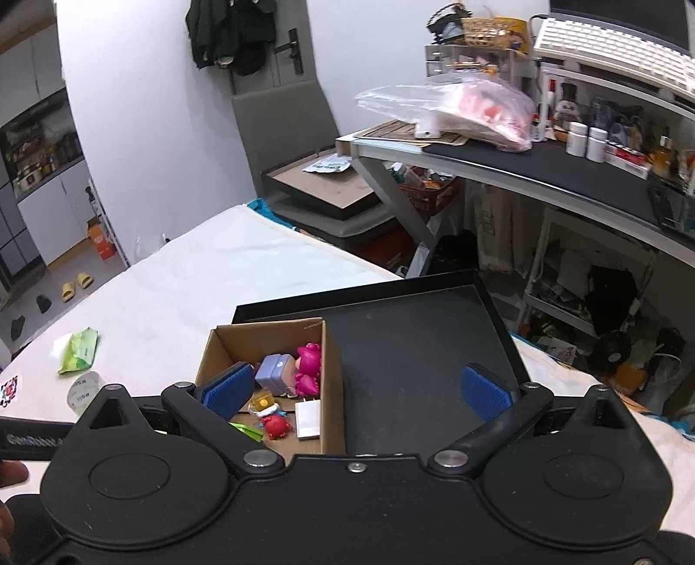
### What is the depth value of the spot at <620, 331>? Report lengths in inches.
21.8 in.

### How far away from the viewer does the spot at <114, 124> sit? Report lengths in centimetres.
Roughly 109.6 cm from the viewpoint.

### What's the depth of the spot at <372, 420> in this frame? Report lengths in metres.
Maybe 0.366 m.

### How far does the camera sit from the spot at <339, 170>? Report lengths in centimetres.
Close to 89.5 cm.

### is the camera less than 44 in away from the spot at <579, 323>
Yes

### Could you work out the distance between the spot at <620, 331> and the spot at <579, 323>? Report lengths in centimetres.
Looks like 11.4 cm.

